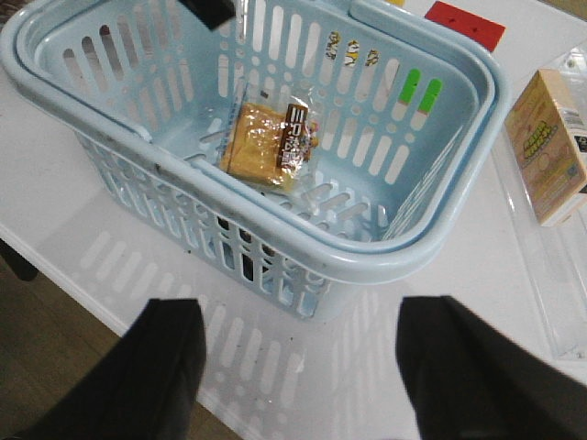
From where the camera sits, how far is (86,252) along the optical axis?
0.419 meters

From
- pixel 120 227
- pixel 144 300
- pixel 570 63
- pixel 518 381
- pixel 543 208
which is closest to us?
pixel 518 381

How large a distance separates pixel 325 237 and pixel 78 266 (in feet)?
0.908

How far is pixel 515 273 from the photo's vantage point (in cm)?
45.5

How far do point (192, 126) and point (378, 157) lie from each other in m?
0.211

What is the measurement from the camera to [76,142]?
48.9 centimetres

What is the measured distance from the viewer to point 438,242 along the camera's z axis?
24.4 cm

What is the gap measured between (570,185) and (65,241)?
48.1cm

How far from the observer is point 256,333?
0.392 meters

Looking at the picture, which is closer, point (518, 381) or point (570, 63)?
point (518, 381)

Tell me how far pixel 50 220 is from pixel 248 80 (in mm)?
238

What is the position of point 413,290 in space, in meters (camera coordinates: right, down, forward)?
(0.117, 0.077, 0.433)

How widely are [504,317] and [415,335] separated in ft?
1.241

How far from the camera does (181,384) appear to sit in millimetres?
88

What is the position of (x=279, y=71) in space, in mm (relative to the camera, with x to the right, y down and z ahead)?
(-11, -136, 445)

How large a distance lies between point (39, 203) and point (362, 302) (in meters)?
0.324

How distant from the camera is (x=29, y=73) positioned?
28.1 cm

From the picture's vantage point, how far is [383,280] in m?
0.239

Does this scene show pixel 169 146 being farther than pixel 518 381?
Yes

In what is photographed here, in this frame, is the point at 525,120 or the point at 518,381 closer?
the point at 518,381

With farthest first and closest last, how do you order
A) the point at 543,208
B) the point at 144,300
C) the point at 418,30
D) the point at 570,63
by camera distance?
the point at 570,63, the point at 543,208, the point at 144,300, the point at 418,30

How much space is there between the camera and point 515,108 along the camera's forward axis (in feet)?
1.776

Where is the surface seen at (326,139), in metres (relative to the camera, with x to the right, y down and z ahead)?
(0.037, -0.073, 0.472)
